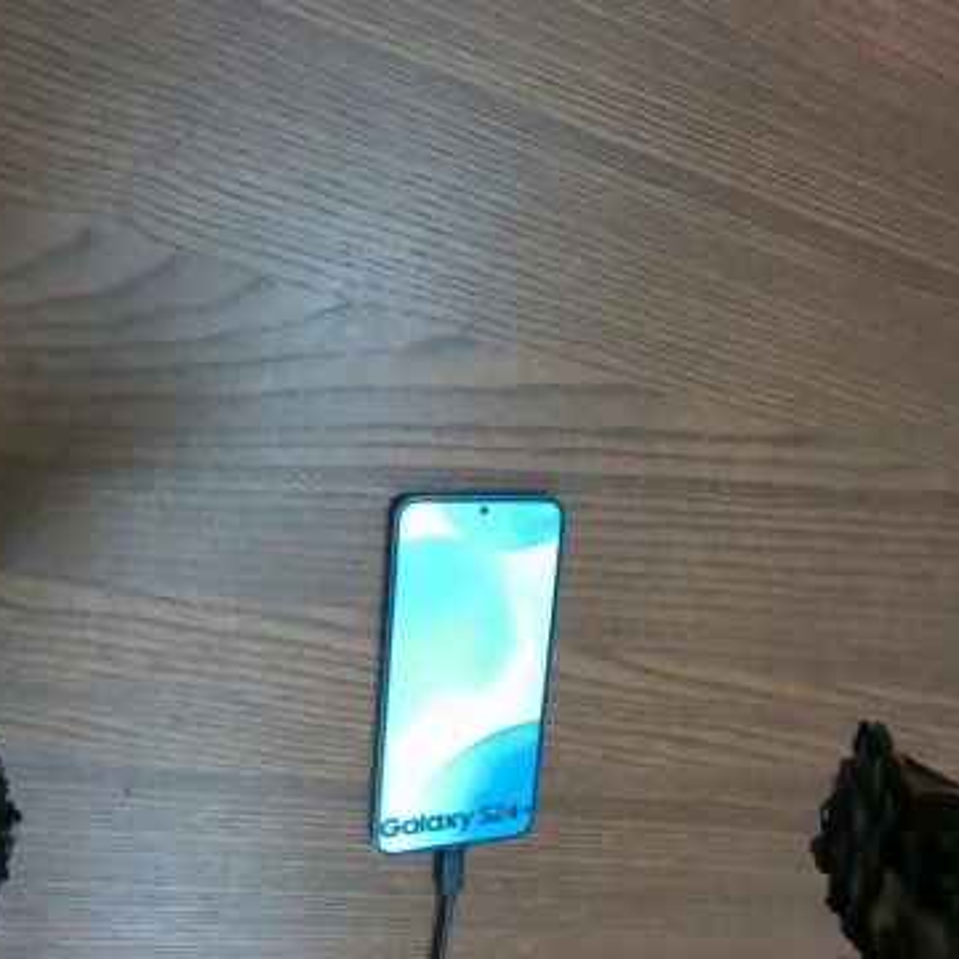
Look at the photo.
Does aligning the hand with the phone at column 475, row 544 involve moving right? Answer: Yes
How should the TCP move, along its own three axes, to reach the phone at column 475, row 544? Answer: 1.7 centimeters to the right, 10.8 centimeters down, 23.8 centimeters forward
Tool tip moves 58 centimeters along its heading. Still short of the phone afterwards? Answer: No
